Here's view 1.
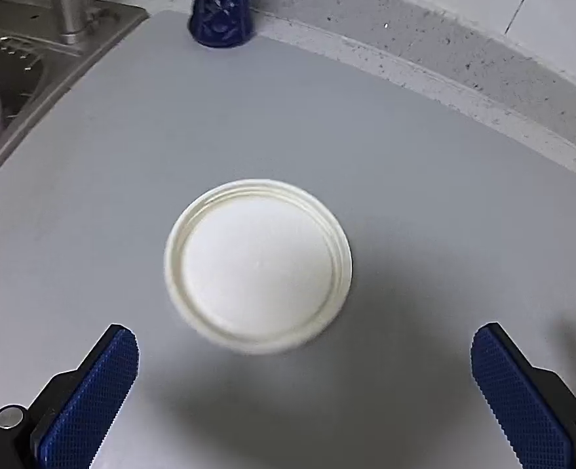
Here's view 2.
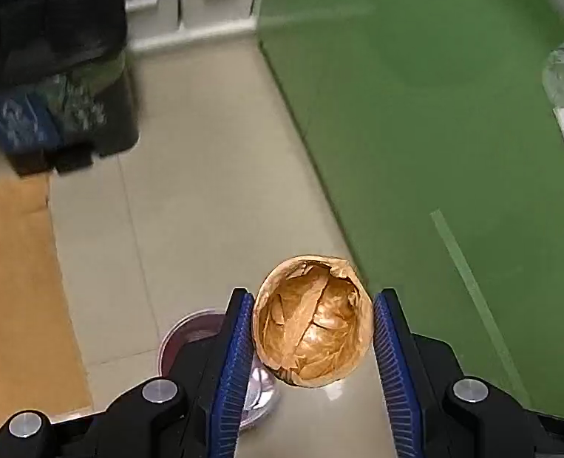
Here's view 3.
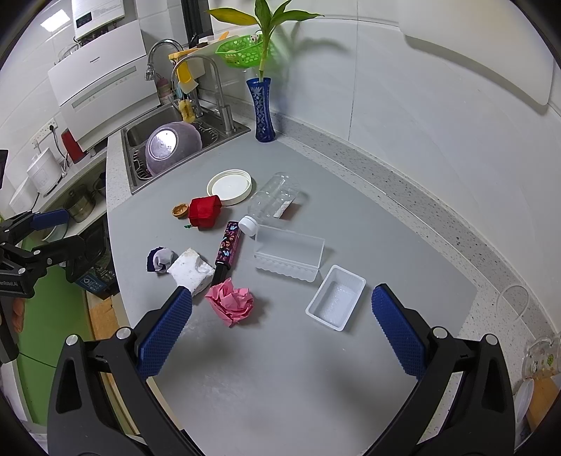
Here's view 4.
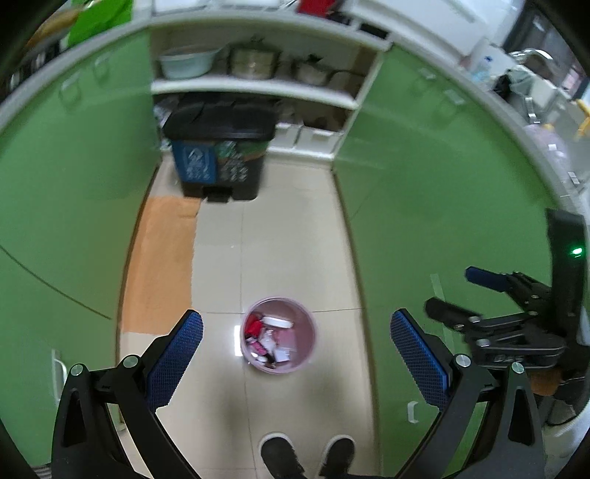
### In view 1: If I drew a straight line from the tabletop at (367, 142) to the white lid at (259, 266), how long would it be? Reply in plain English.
They're about 125mm apart.

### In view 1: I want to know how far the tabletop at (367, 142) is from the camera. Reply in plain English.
It's about 273mm away.

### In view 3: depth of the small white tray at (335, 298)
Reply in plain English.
Approximately 292mm.

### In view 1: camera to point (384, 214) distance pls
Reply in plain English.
247mm or so.

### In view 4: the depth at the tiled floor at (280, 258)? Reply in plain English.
Estimated at 889mm.

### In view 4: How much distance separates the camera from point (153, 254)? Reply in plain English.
Close to 761mm.

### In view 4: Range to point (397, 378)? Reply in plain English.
I'd estimate 582mm.

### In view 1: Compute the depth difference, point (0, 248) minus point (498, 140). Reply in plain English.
I'd say -92mm.

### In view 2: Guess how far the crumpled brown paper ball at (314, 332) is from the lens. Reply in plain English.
Roughly 116mm from the viewpoint.

